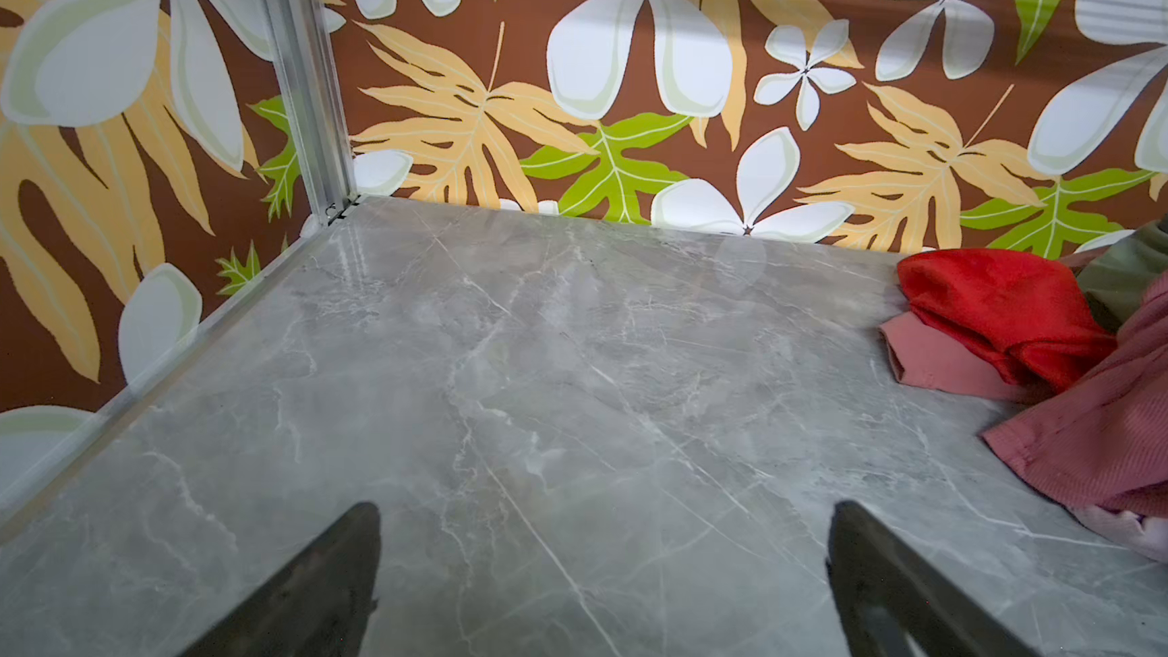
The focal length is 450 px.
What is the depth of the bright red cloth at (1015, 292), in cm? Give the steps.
Actual size ≈ 9.6 cm
Opposite edges: (973, 352), (1041, 257)
Size in pixels = √((1041 - 973)² + (352 - 257)²) = 117 px
Distance = focal length · actual size / size in pixels = 450 · 9.6 / 117 = 36.9 cm
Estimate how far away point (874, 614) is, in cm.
8.1
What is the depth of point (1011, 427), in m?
0.293
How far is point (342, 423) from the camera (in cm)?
26.1
